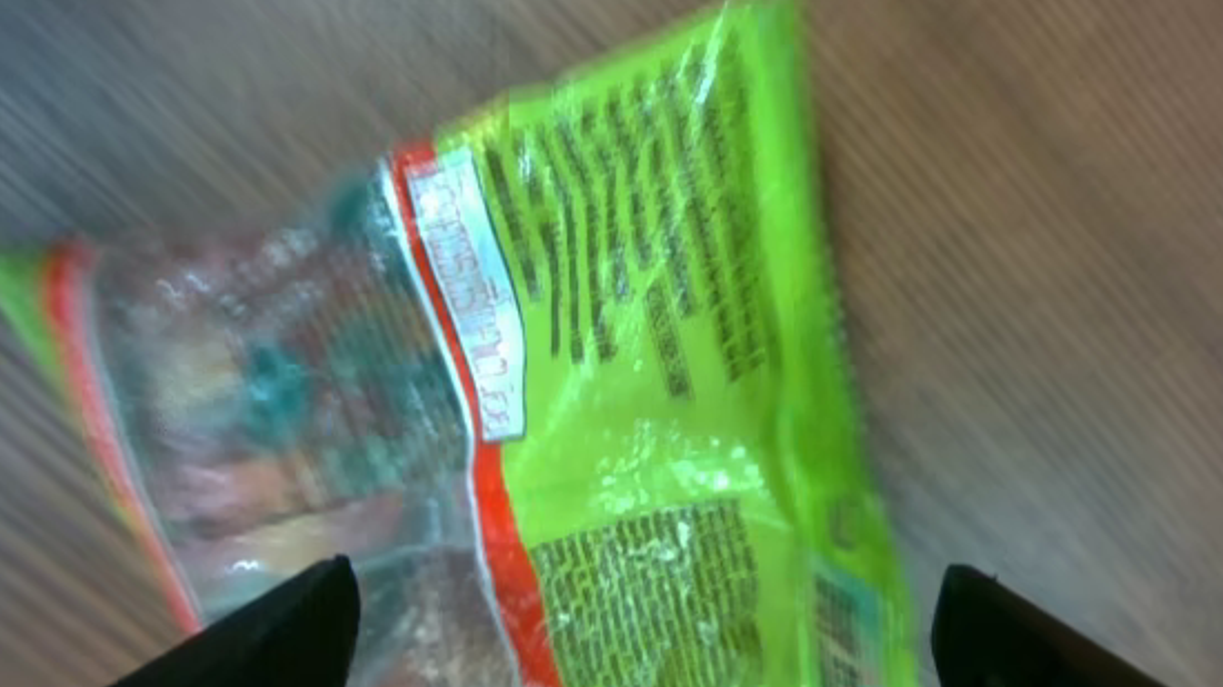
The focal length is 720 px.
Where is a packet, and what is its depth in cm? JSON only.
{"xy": [485, 381], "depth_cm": 14.7}
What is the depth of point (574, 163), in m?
0.14
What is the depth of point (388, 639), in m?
0.17
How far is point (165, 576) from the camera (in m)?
0.16
